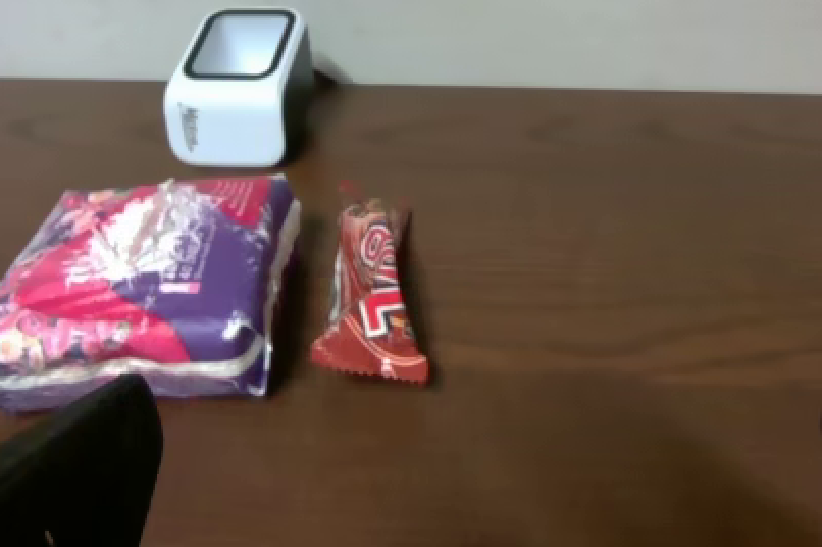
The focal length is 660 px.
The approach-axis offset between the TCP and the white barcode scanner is 36.7 centimetres.
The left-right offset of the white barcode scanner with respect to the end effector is 17.0 centimetres to the left.
